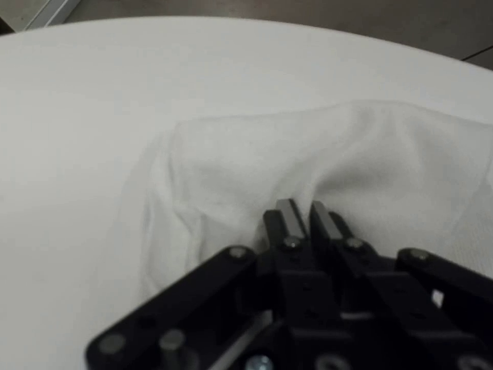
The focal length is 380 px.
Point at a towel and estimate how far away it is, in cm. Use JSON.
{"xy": [239, 154], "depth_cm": 17.8}
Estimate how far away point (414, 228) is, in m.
0.155
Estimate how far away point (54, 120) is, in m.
0.228
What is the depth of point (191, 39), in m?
0.233
